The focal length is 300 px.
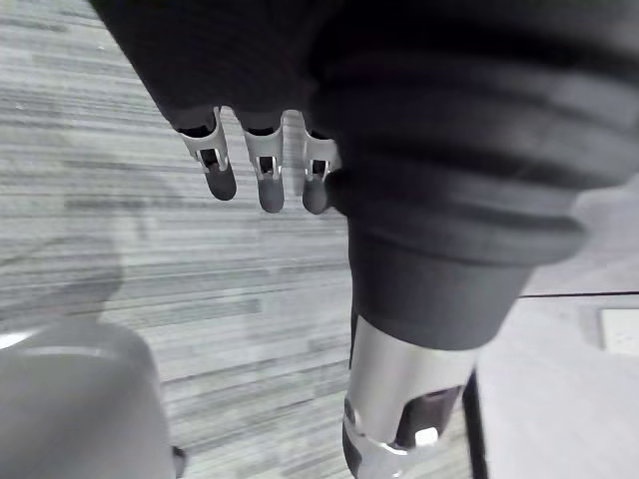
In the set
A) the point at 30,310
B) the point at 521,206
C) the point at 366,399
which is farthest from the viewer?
the point at 30,310

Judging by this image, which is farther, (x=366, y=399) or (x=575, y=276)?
(x=575, y=276)

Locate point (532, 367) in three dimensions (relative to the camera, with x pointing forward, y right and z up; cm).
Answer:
(67.9, 46.6, -27.0)

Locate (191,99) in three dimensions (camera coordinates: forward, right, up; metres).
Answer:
(0.084, -0.037, 0.041)

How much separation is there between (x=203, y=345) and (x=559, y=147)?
23.94 inches

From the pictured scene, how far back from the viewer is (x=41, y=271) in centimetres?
46.7

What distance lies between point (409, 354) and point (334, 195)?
36 millimetres

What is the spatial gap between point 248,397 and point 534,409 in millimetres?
641

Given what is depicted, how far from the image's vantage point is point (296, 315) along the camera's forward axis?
0.643 meters

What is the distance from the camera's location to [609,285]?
549 millimetres

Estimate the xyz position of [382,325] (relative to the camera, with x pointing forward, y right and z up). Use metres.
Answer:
(0.063, 0.012, -0.016)

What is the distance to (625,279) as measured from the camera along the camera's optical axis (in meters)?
0.529

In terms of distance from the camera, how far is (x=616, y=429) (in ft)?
1.823

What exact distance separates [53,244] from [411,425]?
24.05 inches

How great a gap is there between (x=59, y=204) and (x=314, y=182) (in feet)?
1.748

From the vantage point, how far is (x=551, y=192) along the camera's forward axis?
0.046m

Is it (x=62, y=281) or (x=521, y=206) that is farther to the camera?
(x=62, y=281)

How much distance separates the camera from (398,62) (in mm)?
44

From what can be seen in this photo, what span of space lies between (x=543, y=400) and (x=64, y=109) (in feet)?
3.580

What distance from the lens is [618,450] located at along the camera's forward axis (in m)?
0.555

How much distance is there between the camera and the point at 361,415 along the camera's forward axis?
7.4 cm

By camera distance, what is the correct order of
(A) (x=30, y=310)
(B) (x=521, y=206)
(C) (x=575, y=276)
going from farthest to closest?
(C) (x=575, y=276), (A) (x=30, y=310), (B) (x=521, y=206)

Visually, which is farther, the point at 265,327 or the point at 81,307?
the point at 265,327
